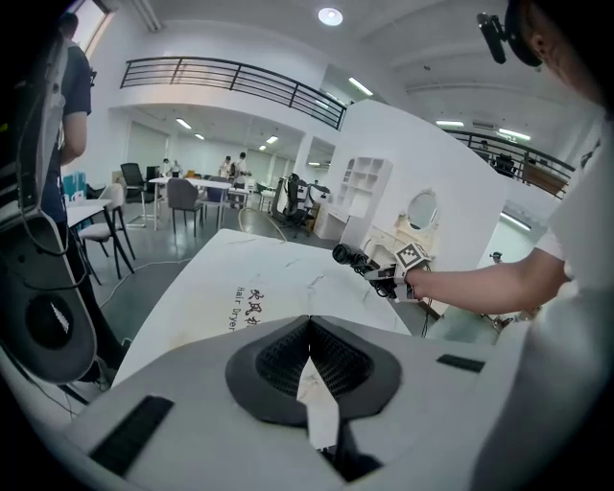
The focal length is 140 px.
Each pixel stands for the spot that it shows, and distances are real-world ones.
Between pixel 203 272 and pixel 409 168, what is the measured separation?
9.899 feet

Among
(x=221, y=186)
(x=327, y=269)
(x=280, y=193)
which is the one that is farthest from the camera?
(x=280, y=193)

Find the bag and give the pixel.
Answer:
(252,310)

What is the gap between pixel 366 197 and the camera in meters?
2.82

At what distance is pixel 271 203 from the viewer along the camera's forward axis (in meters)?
4.06

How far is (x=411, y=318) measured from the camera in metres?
1.53

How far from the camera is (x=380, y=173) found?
91.40 inches

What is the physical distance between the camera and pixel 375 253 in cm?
261.9

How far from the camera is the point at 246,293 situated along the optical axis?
0.974 ft

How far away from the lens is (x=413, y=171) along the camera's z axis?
1.98m

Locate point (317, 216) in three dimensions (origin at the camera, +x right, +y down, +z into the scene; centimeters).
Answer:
(21.4, -69.3, 341.2)

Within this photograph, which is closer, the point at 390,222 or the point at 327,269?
the point at 327,269

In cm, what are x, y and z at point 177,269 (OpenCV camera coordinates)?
(-138.5, 26.4, 122.8)

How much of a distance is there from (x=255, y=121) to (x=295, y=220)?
3121 millimetres

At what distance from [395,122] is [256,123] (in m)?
3.54

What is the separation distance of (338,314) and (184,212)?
2689mm

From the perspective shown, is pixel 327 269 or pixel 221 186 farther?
pixel 221 186

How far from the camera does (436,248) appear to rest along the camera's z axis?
1.72 metres
